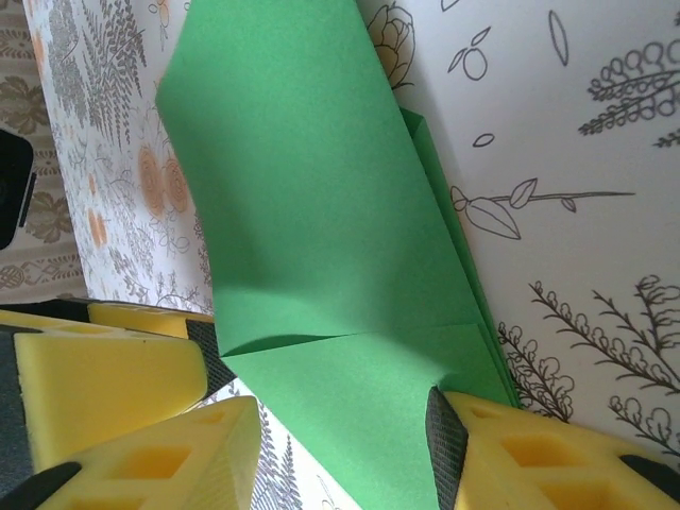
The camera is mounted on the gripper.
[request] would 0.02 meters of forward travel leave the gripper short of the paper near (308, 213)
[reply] Yes
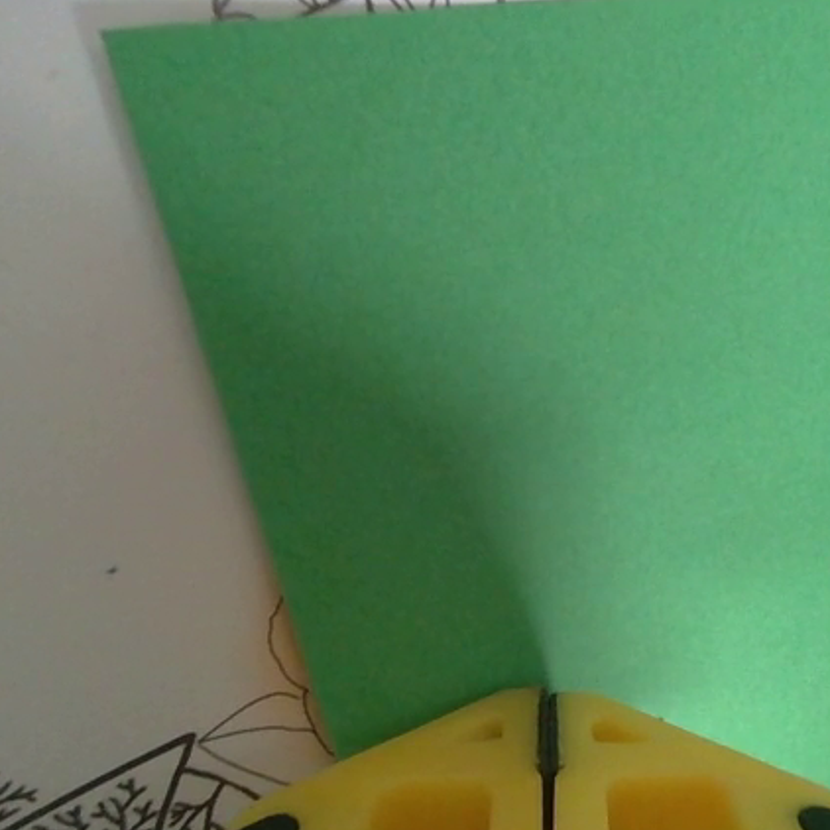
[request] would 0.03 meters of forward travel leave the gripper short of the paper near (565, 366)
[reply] No
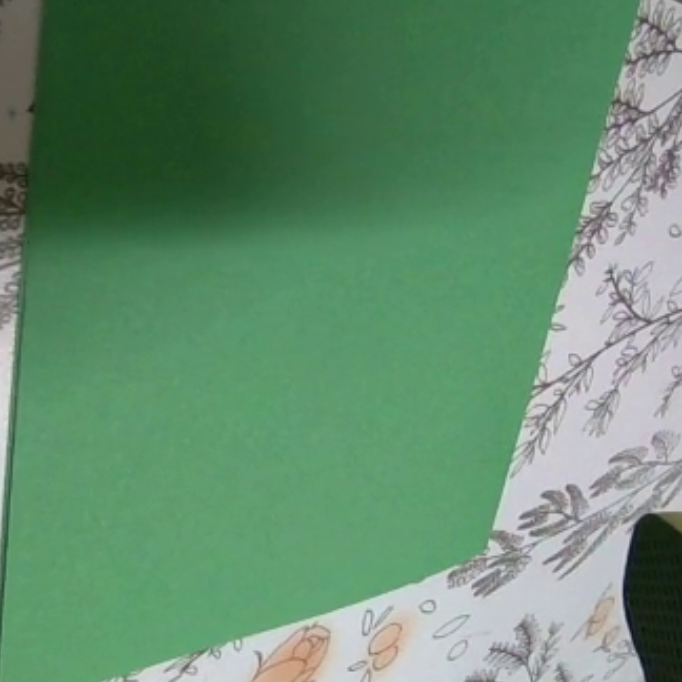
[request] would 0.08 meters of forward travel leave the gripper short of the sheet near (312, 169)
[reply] No
